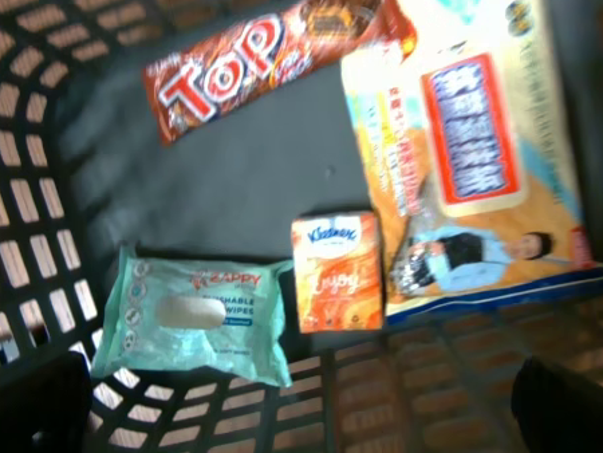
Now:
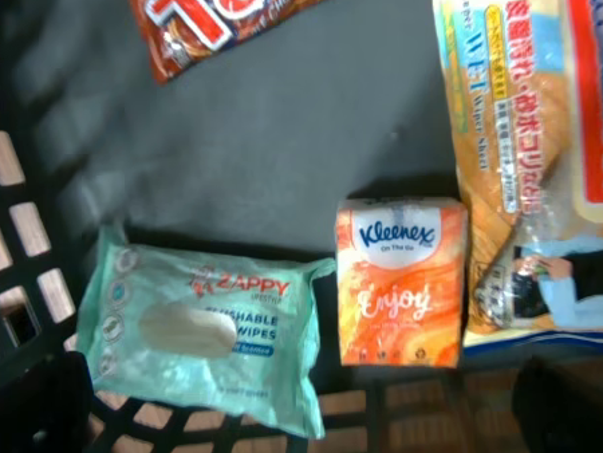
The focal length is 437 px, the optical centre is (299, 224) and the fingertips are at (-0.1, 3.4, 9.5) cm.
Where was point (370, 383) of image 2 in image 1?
[323, 351]
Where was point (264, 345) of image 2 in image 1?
[245, 318]
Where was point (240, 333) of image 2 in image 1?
[228, 311]
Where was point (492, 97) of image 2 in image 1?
[383, 144]
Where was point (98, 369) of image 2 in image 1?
[122, 346]
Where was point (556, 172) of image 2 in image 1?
[426, 187]
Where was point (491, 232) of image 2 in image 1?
[393, 231]
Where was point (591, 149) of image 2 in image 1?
[443, 172]
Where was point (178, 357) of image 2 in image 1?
[183, 331]
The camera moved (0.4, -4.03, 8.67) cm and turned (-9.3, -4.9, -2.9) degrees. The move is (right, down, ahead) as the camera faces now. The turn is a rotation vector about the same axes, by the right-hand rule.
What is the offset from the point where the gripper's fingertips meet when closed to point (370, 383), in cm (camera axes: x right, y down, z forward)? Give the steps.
Same point in image 1: (323, 351)
Lens distortion: small
Without the rotation = (323, 351) rotated by (9.3, 4.9, 2.9) degrees = (355, 280)
Parallax in y = 280 - 383 = -103 px
Pixels from centre = 280 - 224 = 56 px
Depth = (focal length · move down - pixels from centre · move ahead) / parallax = (437 · (-4.03) - 56 · 8.67) / (-103) = (-1761.11 - 485.52) / (-103) = -2246.63 / (-103) = 21.8 cm
Right of the camera = (x - centre x) · depth / focal length = (370 - 299) · 21.8 / 437 = 3.5 cm
Down from the camera = (y - centre y) · depth / focal length = (383 - 224) · 21.8 / 437 = 7.9 cm
Offset = (right, down, depth) - fingertips = (3.5, 7.9, 21.8) - (-0.1, 3.4, 9.5) = (3.6, 4.5, 12.3) cm
Between the fingers? no
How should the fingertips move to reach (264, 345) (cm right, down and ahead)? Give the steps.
Same point in image 1: (245, 318)
Lens distortion: small
Without the rotation = (245, 318) rotated by (9.3, 4.9, 2.9) degrees = (281, 243)
Parallax in y = 243 - 345 = -102 px
Pixels from centre = 243 - 224 = 19 px
Depth = (focal length · move down - pixels from centre · move ahead) / parallax = (437 · (-4.03) - 19 · 8.67) / (-102) = (-1761.11 - 164.73) / (-102) = -1925.84 / (-102) = 18.9 cm
Right of the camera = (x - centre x) · depth / focal length = (264 - 299) · 18.9 / 437 = -1.5 cm
Down from the camera = (y - centre y) · depth / focal length = (345 - 224) · 18.9 / 437 = 5.2 cm
Offset = (right, down, depth) - fingertips = (-1.5, 5.2, 18.9) - (-0.1, 3.4, 9.5) = (-1.4, 1.8, 9.4) cm
Between the fingers? no
